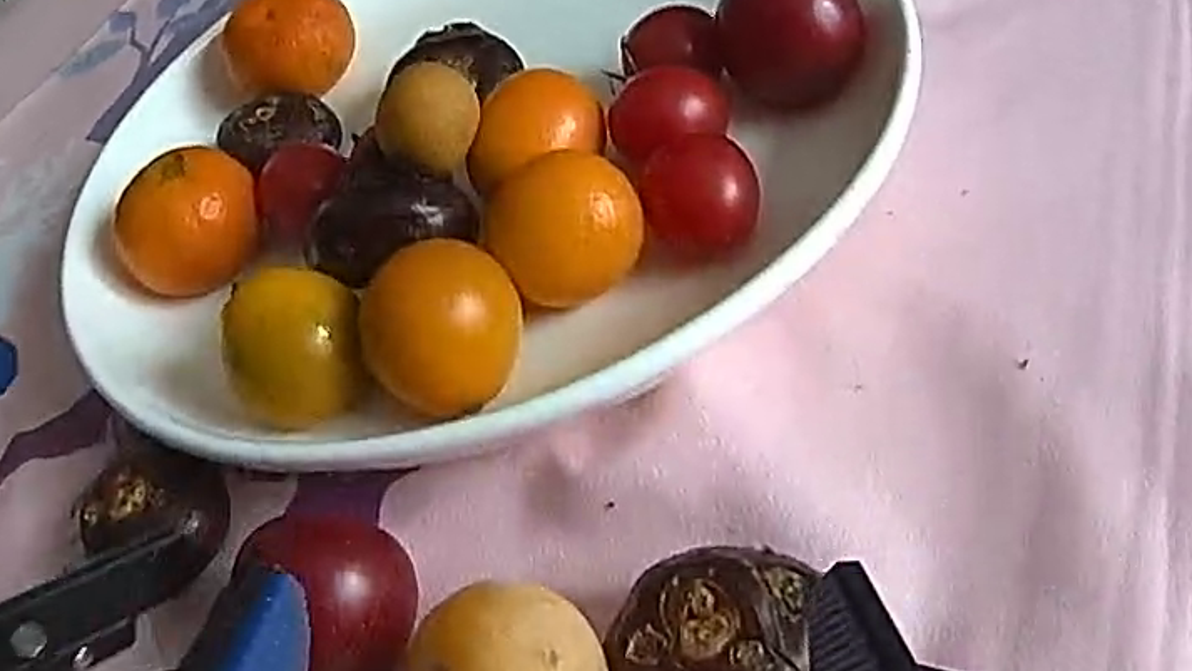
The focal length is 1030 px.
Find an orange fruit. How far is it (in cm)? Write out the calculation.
Location: (569, 228)
Endpoints: (521, 167), (612, 285)
Span in the image = √((612 − 521)² + (285 − 167)²) = 149 px
Actual span ≈ 3.4 cm
Distance = focal length × actual span ÷ span in the image = 1030 × 3.4 ÷ 149 = 23.5 cm
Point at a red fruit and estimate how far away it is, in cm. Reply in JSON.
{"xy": [355, 574], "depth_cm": 19.1}
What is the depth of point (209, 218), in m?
0.277
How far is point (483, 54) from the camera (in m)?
0.301
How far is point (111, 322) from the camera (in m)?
0.273
